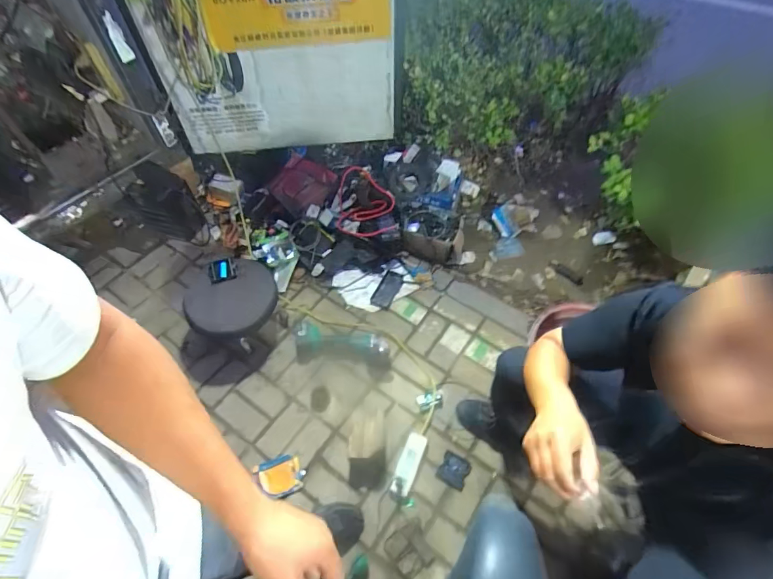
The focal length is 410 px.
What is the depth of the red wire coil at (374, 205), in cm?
179.6
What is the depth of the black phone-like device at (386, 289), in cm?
170.5
